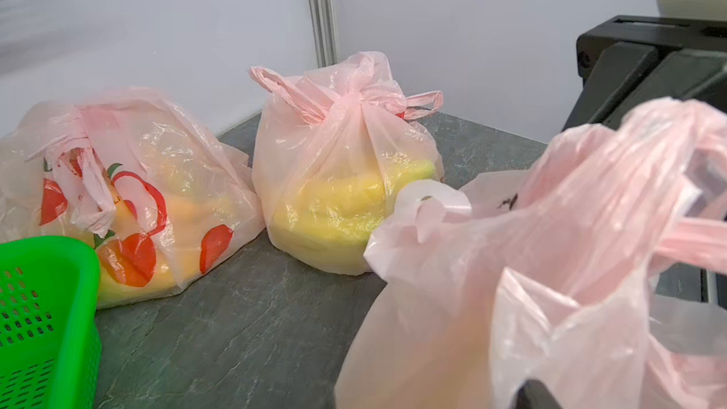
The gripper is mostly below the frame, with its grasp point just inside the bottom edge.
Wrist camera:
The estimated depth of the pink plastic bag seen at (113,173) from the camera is 36.0cm.
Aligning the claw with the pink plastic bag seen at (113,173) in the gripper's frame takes 28.5cm to the left and 6.4cm down.
